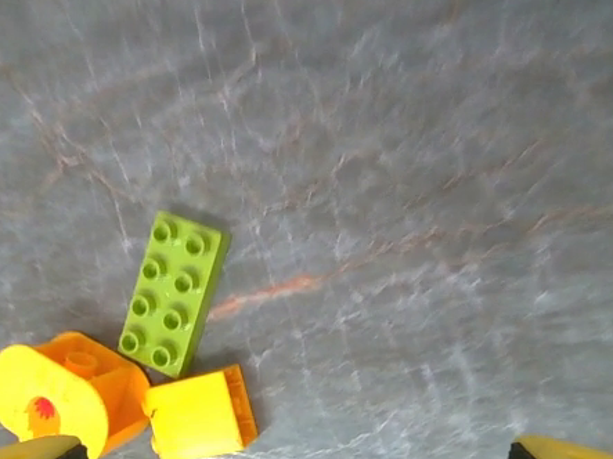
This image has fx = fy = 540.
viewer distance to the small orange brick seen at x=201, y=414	20.8 cm.
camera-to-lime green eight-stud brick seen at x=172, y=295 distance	22.2 cm.
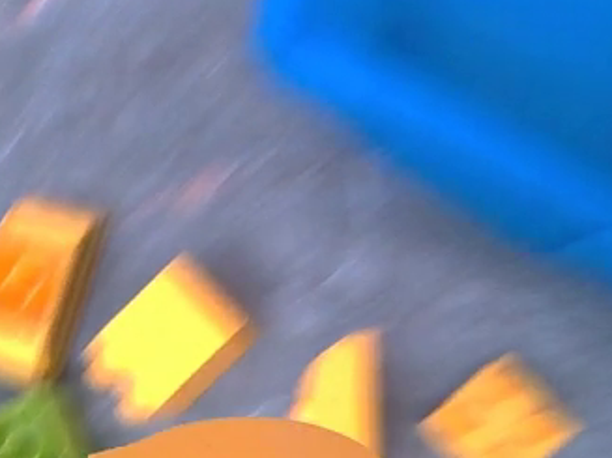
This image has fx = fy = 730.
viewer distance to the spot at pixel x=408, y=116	21.1 cm.
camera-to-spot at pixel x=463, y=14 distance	27.3 cm.
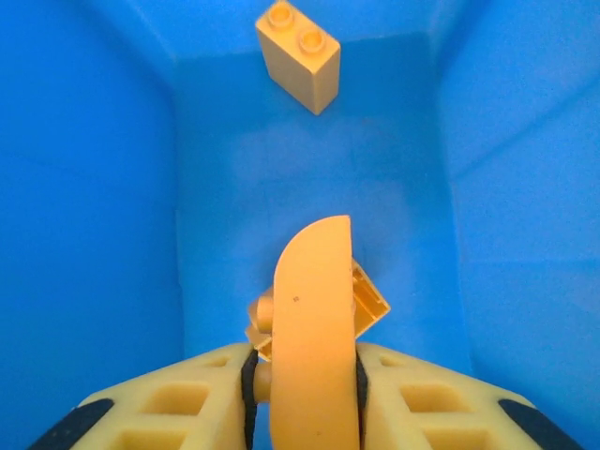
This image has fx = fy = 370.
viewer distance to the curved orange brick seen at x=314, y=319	8.4 cm.
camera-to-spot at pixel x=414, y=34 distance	17.0 cm.
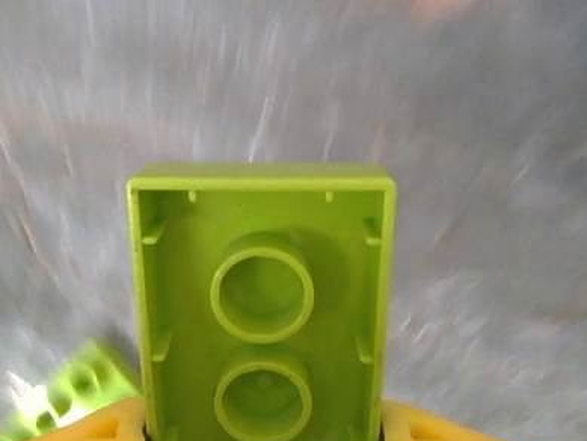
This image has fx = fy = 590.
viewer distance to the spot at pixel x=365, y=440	7.9 cm.
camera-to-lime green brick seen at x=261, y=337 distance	7.9 cm.
